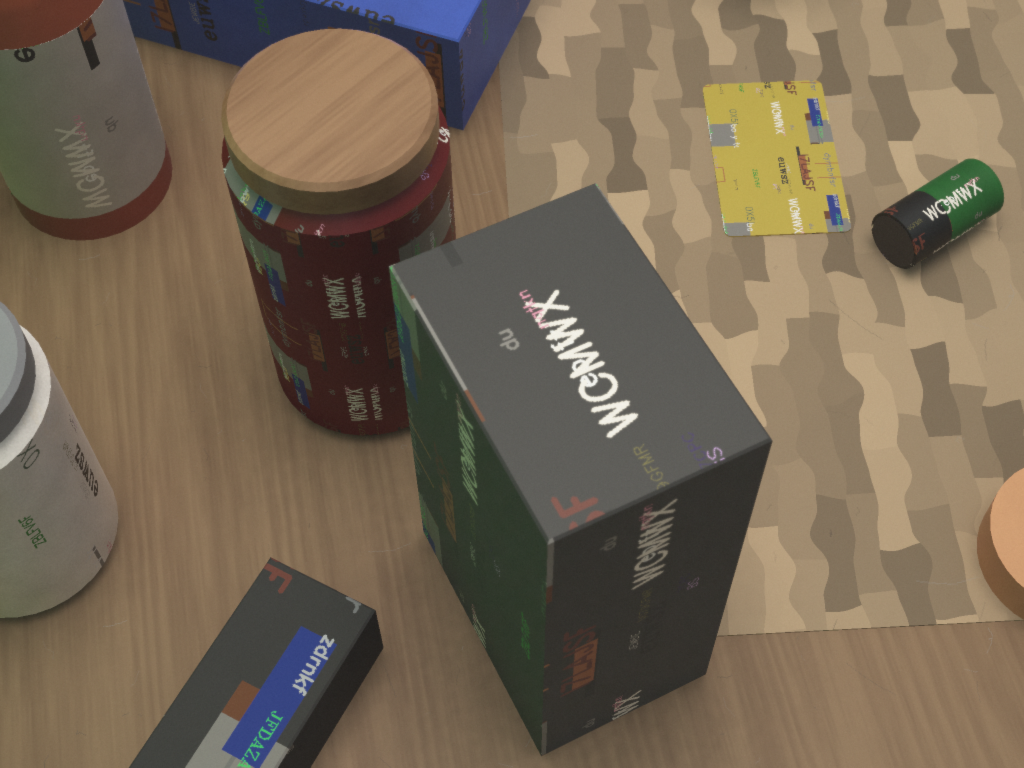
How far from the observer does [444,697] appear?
0.528 m

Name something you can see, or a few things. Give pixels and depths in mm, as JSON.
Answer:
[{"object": "battery", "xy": [937, 213], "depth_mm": 607}, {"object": "box", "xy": [574, 460], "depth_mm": 384}]

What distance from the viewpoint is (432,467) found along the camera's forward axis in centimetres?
48.4

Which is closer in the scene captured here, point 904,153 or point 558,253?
point 558,253

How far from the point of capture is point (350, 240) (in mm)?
473

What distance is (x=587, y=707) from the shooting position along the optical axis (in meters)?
0.495

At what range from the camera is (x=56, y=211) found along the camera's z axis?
24.36 inches

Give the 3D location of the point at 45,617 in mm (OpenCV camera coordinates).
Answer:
(-170, 85, 545)

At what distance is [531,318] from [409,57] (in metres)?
0.121

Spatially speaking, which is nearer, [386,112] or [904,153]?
[386,112]

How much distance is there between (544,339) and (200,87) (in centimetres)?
33.8

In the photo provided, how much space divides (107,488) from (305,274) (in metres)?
0.124

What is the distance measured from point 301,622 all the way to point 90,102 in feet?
0.721

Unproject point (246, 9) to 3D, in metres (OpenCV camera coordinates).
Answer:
(-0.115, -0.163, 0.650)

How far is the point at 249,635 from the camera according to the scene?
503 mm

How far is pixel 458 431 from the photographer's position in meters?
0.420

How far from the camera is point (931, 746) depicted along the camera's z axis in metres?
0.517

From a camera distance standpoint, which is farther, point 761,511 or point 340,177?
point 761,511
